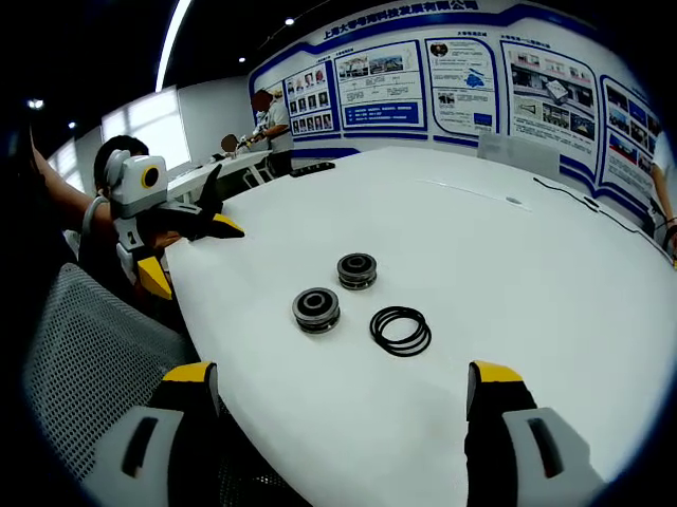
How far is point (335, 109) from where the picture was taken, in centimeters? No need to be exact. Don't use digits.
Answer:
Two hundred forty-seven centimetres
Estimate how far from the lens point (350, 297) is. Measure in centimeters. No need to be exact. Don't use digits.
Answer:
Twenty-two centimetres
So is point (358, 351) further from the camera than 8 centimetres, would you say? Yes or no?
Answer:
Yes
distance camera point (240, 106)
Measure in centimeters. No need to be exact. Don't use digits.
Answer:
Three hundred forty-four centimetres
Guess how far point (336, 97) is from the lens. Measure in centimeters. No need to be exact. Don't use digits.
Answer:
Two hundred thirty-five centimetres
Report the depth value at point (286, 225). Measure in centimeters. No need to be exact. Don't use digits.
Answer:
Thirty-eight centimetres
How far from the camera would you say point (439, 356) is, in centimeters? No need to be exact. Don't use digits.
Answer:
Sixteen centimetres
